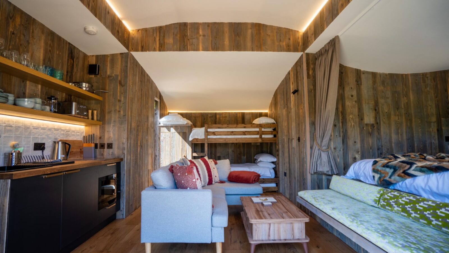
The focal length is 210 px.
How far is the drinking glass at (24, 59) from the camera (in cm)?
199.6
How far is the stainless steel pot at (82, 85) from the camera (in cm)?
279.1
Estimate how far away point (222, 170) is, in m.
3.729
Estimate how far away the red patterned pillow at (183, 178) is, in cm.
218.8
